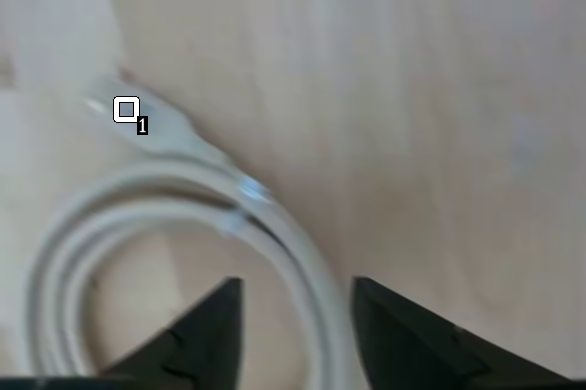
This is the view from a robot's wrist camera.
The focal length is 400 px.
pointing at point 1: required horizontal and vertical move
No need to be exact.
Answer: 6 cm to the left and 4 cm up
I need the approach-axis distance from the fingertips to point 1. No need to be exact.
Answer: 5 cm
